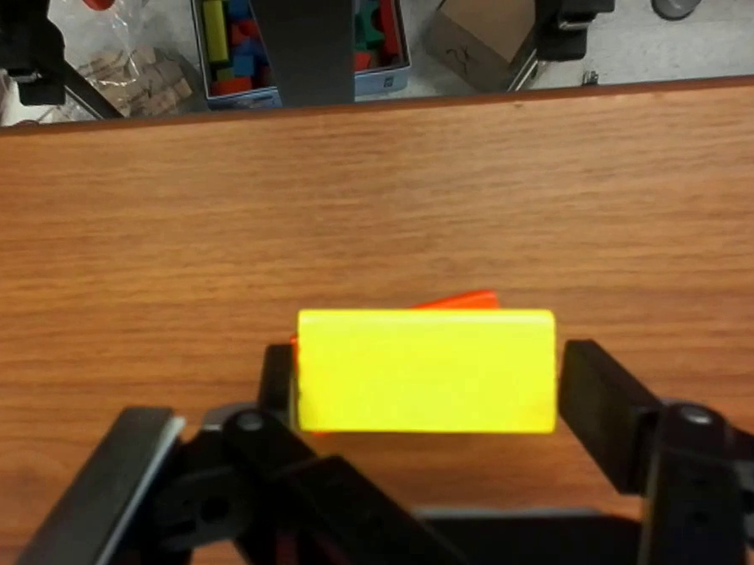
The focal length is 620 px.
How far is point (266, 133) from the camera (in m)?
0.213
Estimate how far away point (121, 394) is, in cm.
21.3
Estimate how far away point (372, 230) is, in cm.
21.1
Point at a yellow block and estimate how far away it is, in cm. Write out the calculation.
Position in the image: (427, 372)
Edges: (426, 308), (426, 432)
Apparent size = 432 - 308 = 124 px
True size ≈ 3.3 cm
Depth = focal length · true size / apparent size = 620 · 3.3 / 124 = 16.5 cm
